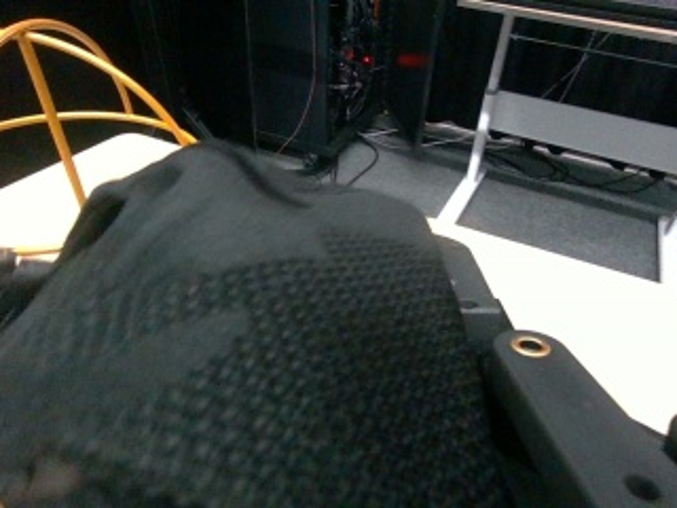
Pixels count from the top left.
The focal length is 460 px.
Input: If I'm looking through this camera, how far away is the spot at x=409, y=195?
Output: 1.76 meters
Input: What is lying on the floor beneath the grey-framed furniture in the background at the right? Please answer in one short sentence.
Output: Dark cables are lying on the floor beneath the grey-framed furniture.
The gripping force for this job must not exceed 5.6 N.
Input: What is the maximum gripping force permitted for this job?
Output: 5.6 N
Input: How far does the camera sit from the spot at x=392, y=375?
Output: 0.06 meters
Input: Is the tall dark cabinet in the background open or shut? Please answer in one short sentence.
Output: The cabinet is open, with its internal wiring visible.
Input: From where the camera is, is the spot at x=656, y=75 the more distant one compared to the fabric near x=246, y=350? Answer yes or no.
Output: yes
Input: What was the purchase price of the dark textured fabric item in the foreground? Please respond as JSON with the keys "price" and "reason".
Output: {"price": null, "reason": "The purchase price cannot be determined from the photo."}
